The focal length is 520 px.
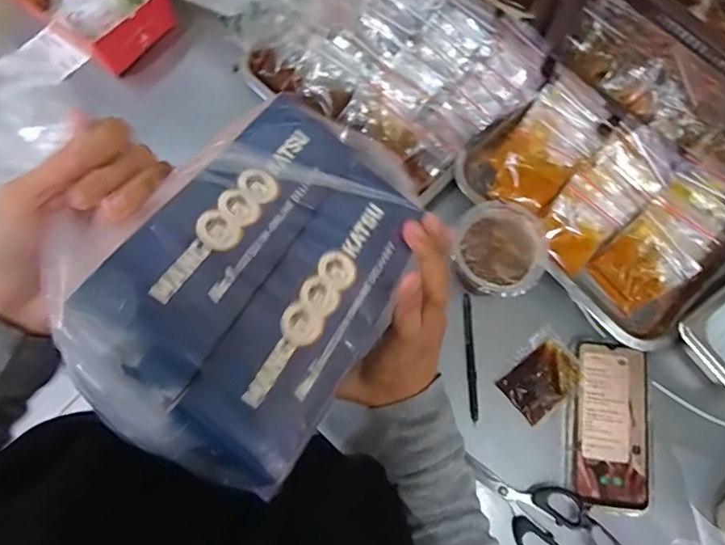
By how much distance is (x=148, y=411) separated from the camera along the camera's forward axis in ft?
0.795

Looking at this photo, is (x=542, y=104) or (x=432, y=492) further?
(x=542, y=104)

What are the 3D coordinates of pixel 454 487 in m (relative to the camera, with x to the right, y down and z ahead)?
(0.066, 0.154, 0.375)

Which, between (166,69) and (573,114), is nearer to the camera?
(573,114)

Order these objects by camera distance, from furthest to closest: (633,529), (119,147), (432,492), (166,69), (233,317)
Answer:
(166,69) → (633,529) → (432,492) → (119,147) → (233,317)

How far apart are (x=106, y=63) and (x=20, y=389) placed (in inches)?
18.44

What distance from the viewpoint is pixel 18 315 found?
0.932ft

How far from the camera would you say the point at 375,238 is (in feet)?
0.987

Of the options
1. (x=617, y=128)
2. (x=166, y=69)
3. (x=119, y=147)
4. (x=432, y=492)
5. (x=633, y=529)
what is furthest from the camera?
(x=166, y=69)

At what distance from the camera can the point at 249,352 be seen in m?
0.248

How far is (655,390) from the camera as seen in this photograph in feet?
1.740

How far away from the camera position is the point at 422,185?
595 mm

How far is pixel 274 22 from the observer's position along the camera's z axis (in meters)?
0.609

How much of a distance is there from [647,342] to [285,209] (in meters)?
0.424

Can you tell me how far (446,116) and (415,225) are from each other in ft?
1.122

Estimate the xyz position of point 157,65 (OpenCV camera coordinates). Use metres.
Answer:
(-0.258, -0.261, 0.671)

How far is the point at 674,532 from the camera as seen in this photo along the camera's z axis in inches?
19.59

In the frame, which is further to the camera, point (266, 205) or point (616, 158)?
point (616, 158)

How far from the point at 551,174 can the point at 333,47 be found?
299 millimetres

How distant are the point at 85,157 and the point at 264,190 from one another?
0.289 ft

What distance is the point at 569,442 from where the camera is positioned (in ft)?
1.713

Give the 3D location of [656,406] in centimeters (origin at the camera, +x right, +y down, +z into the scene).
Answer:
(30.4, 13.8, 52.8)

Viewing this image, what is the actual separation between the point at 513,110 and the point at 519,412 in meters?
0.341
